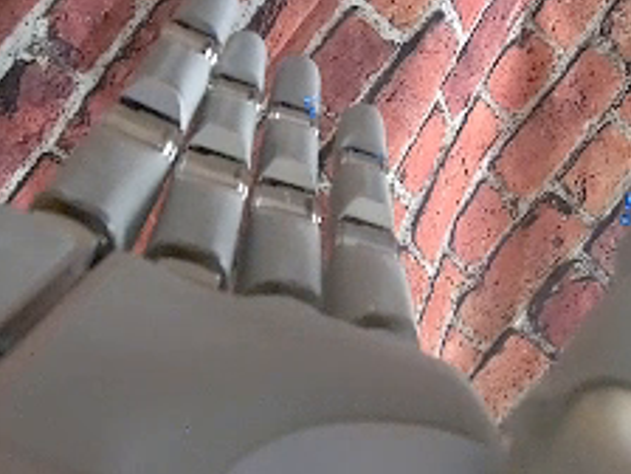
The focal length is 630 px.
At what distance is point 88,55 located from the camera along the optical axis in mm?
584

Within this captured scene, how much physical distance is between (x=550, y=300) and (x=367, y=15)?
1.251 feet

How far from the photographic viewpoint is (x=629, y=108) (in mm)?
689

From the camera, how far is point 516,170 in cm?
72.1

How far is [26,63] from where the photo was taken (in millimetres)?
570

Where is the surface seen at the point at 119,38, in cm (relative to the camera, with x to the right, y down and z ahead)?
(-18.5, -17.6, 58.4)

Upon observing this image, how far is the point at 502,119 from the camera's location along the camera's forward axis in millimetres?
715

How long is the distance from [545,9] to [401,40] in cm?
22.4

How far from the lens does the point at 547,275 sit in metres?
0.73

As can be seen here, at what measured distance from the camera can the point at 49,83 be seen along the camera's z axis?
0.58 meters

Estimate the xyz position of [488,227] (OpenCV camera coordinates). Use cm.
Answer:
(20.6, -1.3, 73.7)

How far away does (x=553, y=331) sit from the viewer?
74.7 centimetres

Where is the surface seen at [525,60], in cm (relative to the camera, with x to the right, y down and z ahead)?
(24.6, -19.1, 70.3)

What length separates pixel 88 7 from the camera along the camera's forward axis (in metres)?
0.57

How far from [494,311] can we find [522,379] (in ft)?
0.28
